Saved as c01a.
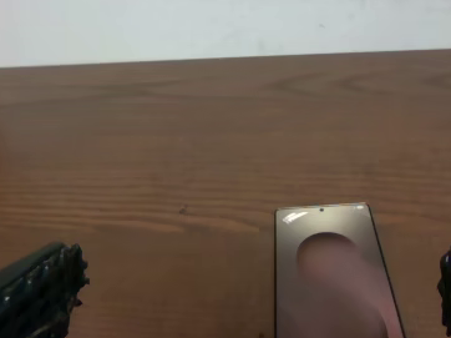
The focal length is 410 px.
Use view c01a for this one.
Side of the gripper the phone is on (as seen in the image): right
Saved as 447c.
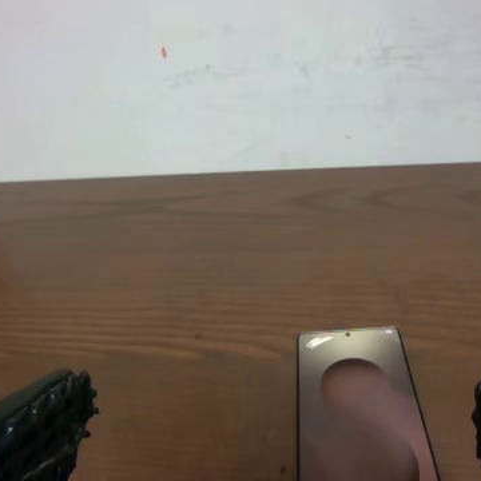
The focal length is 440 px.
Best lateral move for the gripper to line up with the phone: right.
